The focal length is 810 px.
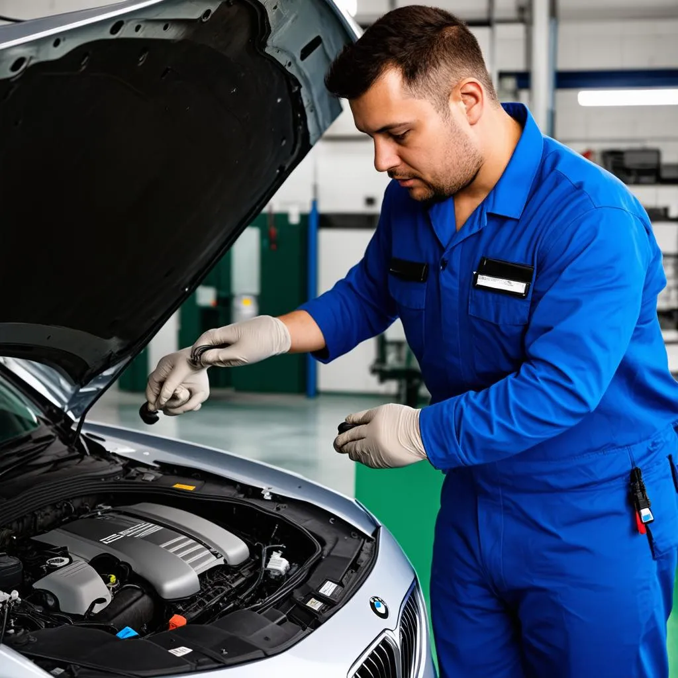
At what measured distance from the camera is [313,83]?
1.76m

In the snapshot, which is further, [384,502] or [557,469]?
[384,502]

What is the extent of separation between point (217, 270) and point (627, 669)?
6.28 meters

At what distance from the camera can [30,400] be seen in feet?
7.13

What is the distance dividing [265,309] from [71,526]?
5624 mm

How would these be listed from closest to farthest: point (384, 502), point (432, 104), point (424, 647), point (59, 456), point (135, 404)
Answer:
1. point (432, 104)
2. point (424, 647)
3. point (59, 456)
4. point (384, 502)
5. point (135, 404)

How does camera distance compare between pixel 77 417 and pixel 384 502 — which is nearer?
pixel 77 417

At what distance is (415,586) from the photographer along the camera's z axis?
1.82 m

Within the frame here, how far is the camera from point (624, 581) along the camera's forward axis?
155 cm

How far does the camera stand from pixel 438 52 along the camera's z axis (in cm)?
142

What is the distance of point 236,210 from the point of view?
6.29 ft

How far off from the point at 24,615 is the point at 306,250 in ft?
20.1

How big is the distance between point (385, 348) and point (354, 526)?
15.3 ft

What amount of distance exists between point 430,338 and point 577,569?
1.76 ft

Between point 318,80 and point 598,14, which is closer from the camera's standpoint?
point 318,80

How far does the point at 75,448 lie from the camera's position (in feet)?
7.01

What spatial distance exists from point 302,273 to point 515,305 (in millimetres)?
5994

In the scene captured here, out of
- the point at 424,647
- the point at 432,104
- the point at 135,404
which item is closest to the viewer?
the point at 432,104

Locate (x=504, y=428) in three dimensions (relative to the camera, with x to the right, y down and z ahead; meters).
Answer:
(0.29, 0.16, 1.41)

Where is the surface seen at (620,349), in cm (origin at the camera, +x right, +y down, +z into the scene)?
(50, 2, 144)

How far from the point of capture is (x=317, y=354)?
6.38ft

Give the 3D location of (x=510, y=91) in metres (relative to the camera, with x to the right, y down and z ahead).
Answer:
(1.55, -2.23, 7.27)

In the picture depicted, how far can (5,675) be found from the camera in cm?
115
